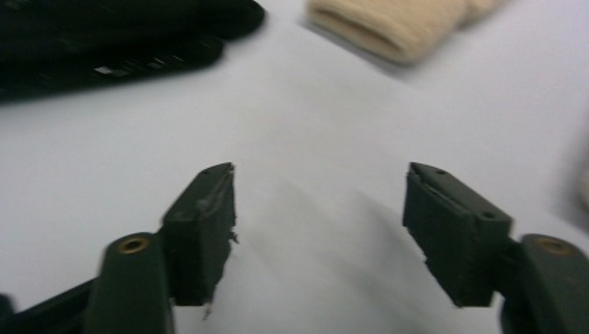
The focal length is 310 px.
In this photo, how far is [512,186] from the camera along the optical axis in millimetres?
127

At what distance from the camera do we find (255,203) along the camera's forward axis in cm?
12.7

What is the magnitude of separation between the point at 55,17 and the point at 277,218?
0.466 ft

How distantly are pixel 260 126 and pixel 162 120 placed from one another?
4.8 cm

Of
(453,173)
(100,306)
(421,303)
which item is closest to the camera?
(100,306)

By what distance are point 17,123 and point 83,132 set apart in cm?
3.4

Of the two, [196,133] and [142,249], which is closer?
[142,249]

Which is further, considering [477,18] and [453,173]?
[477,18]

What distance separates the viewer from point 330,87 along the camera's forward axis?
155mm

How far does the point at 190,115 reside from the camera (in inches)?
5.88

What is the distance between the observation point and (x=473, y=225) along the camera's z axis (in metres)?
0.065

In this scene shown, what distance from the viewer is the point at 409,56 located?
0.149m

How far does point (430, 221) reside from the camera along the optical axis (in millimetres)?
81

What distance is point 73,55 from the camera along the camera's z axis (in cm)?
15.5

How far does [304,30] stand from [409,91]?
0.072m

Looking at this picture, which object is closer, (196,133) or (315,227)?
(315,227)

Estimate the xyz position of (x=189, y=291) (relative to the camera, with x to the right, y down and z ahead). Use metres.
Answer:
(-0.023, 0.028, 0.067)

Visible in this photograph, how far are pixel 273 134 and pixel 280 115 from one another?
0.012 meters

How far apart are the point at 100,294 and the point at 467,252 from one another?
0.239ft

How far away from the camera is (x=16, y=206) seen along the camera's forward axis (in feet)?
0.419

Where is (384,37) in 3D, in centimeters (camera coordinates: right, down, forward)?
(4.4, -6.5, 15.0)

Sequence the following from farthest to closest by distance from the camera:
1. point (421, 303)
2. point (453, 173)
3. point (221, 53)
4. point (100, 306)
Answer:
point (221, 53) → point (453, 173) → point (421, 303) → point (100, 306)

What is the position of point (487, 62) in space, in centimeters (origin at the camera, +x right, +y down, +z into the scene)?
(10.3, -5.6, 16.1)
